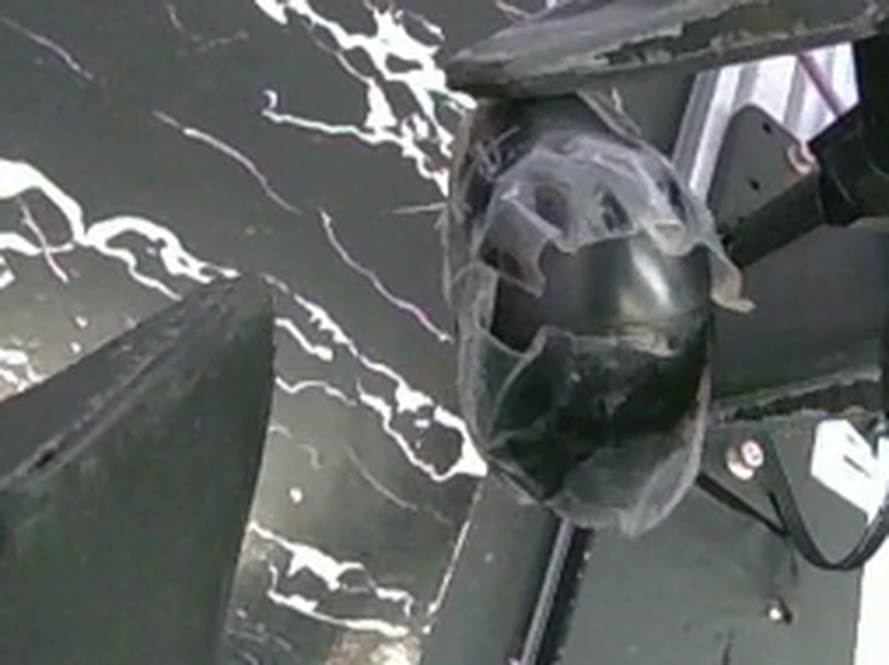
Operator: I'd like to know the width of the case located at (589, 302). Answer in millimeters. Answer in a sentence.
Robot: To grasp the case located at (589, 302), the gripper must open about 25 mm.
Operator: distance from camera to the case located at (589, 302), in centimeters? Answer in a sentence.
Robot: From the lens, the case located at (589, 302) is about 12.5 cm away.
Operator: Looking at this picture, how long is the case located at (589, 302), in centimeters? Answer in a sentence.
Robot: The longest side of the case located at (589, 302) is approximately 4.5 cm.
